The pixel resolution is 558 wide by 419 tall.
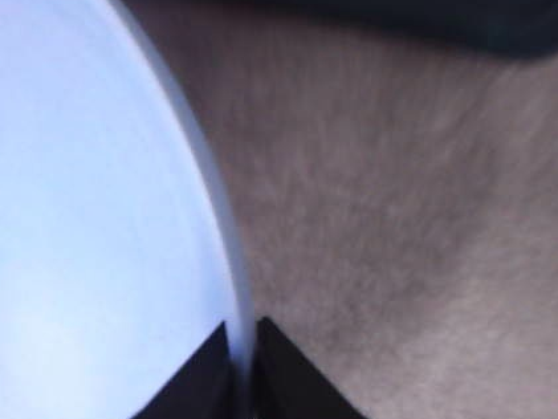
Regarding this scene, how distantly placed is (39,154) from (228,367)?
82mm

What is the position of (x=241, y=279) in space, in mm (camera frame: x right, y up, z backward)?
(-7, -12, -105)

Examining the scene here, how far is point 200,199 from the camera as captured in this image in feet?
0.332

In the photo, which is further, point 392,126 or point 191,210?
point 392,126

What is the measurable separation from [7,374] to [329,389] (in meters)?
0.128

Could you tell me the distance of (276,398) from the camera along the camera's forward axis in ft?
0.291

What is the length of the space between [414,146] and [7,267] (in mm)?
141

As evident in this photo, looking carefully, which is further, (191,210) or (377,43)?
(377,43)

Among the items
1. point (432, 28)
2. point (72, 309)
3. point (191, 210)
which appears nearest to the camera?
point (191, 210)

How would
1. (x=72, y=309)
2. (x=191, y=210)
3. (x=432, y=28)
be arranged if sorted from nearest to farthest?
(x=191, y=210) → (x=72, y=309) → (x=432, y=28)

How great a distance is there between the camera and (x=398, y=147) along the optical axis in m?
0.220

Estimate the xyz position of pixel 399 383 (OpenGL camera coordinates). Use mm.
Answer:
(43, -62, -219)

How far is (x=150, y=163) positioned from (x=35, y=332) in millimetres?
73

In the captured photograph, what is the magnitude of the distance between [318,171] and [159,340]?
106 millimetres

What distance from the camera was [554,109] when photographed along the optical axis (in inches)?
8.13

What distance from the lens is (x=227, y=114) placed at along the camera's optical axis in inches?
9.30

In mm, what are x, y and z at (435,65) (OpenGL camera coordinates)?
(56, 51, -216)

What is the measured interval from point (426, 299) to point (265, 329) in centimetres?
11.8

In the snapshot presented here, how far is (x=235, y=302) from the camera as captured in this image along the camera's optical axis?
0.340 ft

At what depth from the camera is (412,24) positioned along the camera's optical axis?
213mm

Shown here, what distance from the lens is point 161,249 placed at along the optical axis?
135mm

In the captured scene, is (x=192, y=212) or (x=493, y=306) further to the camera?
(x=493, y=306)

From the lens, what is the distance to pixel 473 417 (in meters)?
0.213
